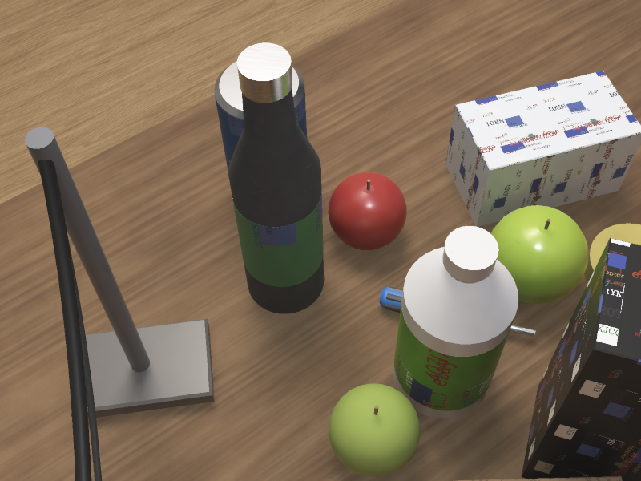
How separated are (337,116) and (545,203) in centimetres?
20.0

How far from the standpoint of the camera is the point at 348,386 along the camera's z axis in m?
0.594

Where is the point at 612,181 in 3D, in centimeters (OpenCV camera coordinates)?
(23.9, -4.8, 67.4)

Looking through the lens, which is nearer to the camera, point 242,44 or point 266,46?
point 266,46

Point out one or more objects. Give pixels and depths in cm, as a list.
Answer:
- box (541,146): 62.1 cm

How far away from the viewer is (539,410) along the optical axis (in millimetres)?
545

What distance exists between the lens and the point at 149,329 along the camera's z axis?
1.988 ft

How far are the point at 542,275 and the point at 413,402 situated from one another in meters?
0.128

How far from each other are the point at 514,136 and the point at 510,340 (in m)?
0.154

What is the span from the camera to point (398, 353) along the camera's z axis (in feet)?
1.823

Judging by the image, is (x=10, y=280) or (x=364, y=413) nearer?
(x=364, y=413)

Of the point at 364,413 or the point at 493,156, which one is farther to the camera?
the point at 493,156

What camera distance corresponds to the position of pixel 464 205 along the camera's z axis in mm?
684

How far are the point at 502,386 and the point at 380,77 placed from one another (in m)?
0.322

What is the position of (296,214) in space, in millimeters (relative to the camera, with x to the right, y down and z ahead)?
(-15, -17, 528)

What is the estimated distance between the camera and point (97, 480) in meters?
0.421

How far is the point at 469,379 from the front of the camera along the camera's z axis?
0.527 m

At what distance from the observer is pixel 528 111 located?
2.104 ft
